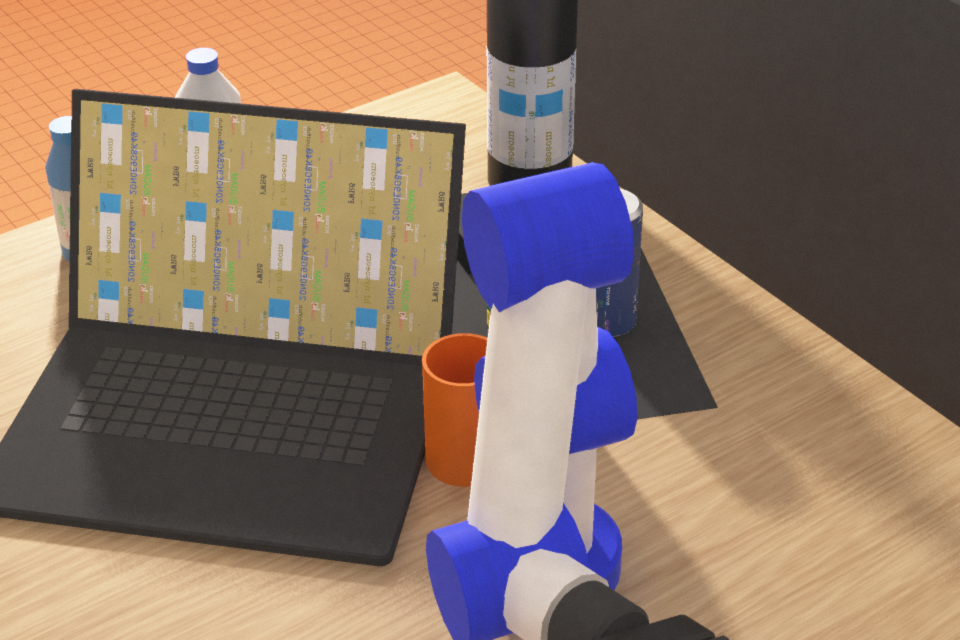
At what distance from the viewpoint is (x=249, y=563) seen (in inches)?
51.94

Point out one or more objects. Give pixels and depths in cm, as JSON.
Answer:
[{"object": "laptop", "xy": [243, 326], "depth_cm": 150.9}]

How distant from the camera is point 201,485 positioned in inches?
53.98

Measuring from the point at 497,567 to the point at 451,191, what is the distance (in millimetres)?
430

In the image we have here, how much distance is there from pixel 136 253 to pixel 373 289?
0.718 feet

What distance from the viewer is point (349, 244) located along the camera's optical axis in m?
1.476

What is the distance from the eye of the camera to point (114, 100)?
148.3 cm

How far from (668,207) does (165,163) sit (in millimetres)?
705

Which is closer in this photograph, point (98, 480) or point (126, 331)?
point (98, 480)

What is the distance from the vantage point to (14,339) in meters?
1.543

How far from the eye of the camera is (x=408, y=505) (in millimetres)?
1362

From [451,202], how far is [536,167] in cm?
25.5

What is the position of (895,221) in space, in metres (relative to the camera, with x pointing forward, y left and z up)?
(1.671, -0.412, 0.098)

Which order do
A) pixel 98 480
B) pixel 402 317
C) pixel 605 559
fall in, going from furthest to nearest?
1. pixel 402 317
2. pixel 98 480
3. pixel 605 559

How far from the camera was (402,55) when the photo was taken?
142.19 inches

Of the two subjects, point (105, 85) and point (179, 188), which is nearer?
point (179, 188)

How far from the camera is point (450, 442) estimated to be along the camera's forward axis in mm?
1358

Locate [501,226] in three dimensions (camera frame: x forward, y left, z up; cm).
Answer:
(108.9, -1.4, 6.0)
